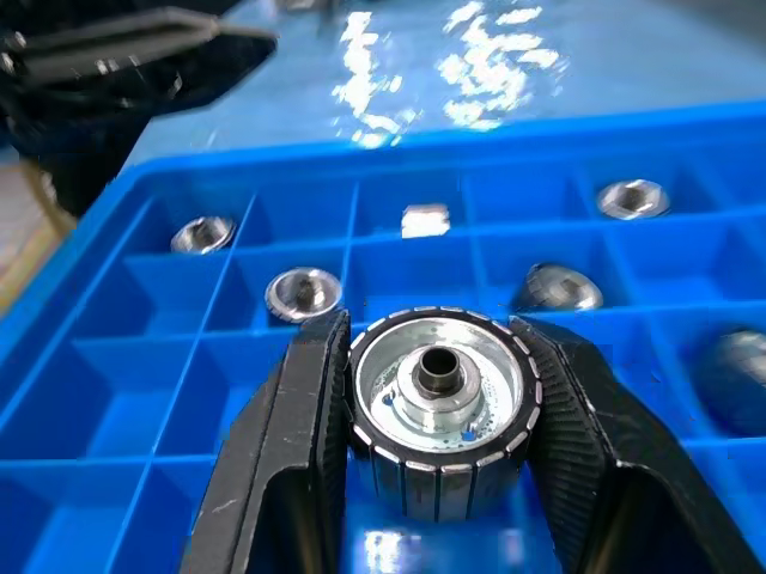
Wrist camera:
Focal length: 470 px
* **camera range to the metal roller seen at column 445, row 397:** 7.8 cm.
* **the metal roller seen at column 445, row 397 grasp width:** 3.1 cm.
